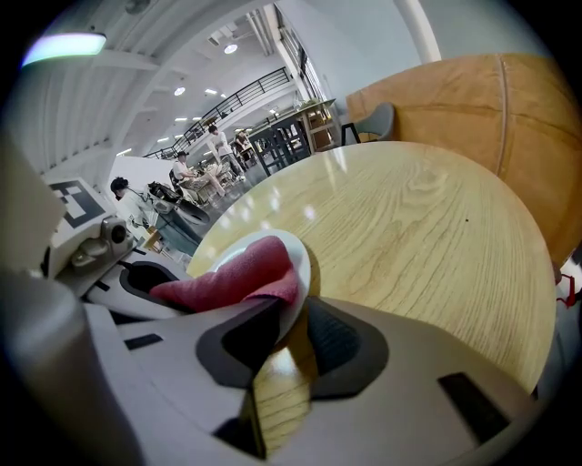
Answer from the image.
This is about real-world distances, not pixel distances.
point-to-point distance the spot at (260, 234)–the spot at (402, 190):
213 mm.
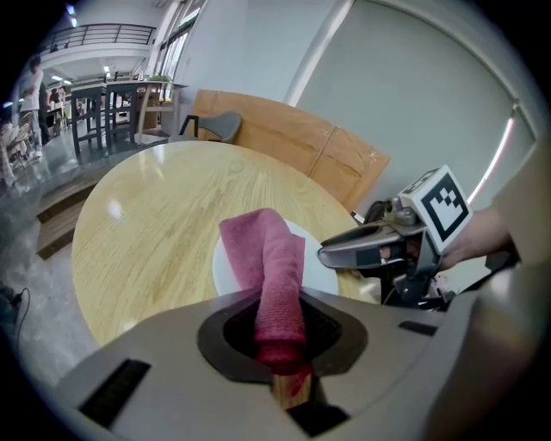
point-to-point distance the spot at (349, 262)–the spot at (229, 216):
177 mm.
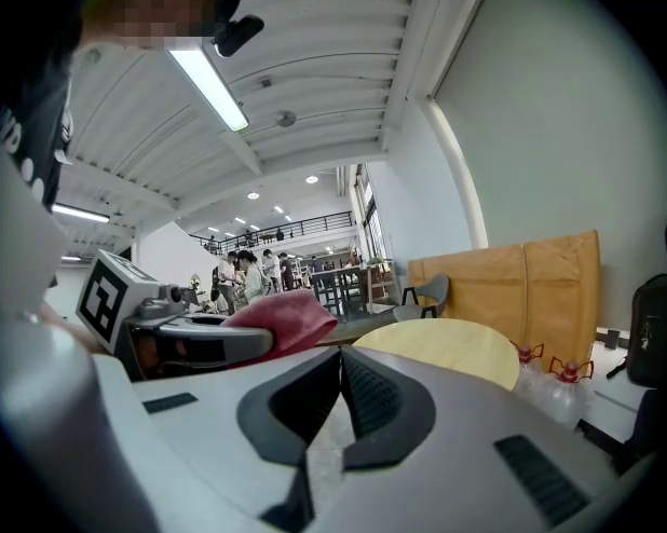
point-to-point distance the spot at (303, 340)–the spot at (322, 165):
2653 mm.
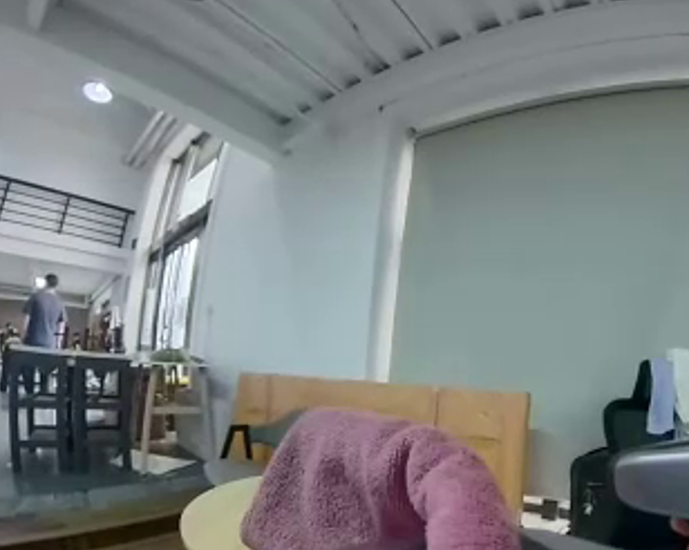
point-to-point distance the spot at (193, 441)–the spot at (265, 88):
2772 mm.
